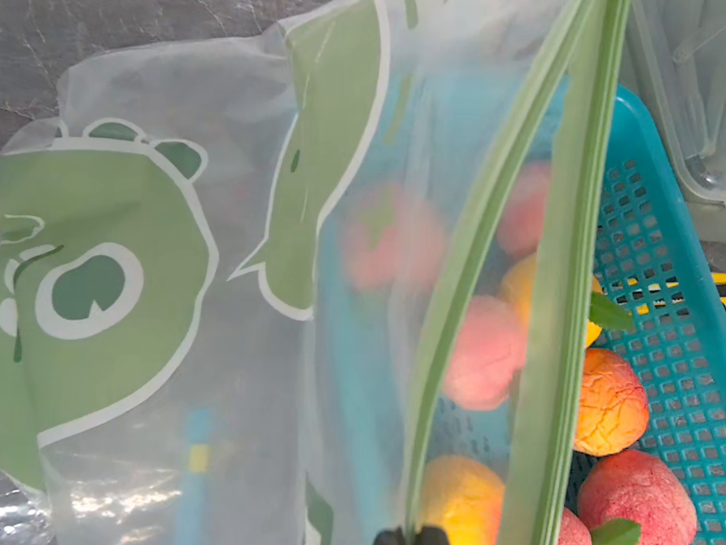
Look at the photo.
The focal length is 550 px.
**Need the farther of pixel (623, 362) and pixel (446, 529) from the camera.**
pixel (623, 362)

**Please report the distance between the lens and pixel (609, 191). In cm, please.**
40.5

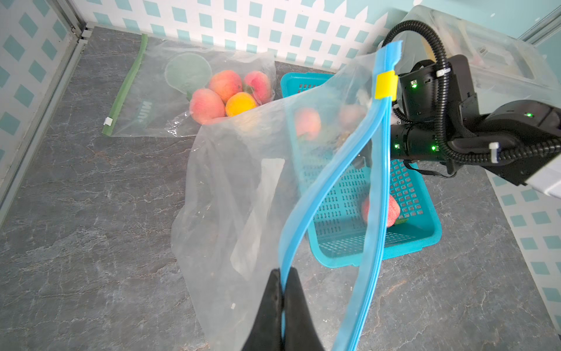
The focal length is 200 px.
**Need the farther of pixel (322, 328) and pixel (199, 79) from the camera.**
pixel (199, 79)

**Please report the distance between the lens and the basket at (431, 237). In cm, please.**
34.9

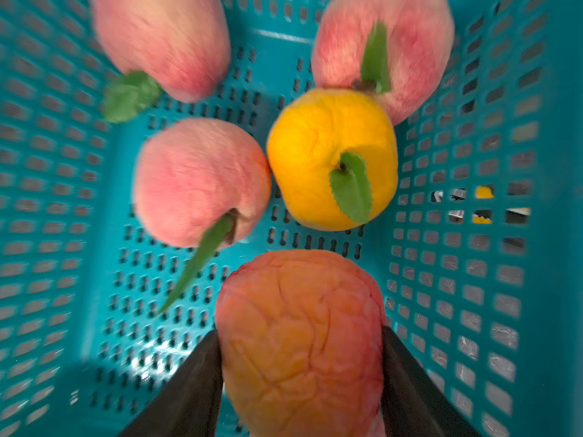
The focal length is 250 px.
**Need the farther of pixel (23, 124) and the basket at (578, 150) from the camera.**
pixel (23, 124)

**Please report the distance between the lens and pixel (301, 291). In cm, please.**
8.5

